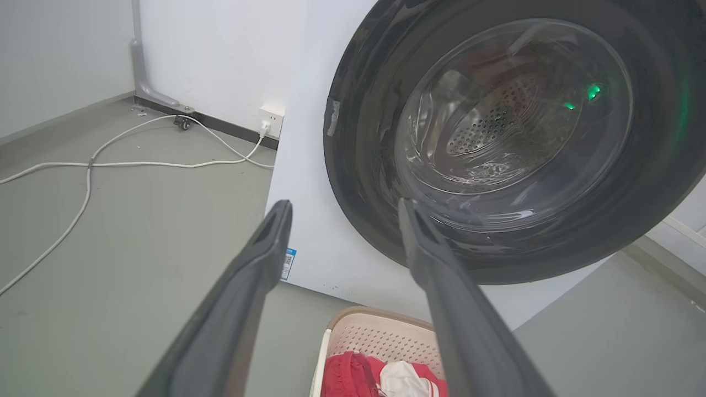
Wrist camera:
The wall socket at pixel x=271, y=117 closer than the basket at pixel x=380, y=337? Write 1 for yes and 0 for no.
0
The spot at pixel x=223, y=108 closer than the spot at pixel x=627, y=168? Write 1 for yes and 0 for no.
0
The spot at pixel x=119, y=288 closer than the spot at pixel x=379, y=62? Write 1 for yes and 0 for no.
0
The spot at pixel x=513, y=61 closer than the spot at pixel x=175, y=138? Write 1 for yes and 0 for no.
1
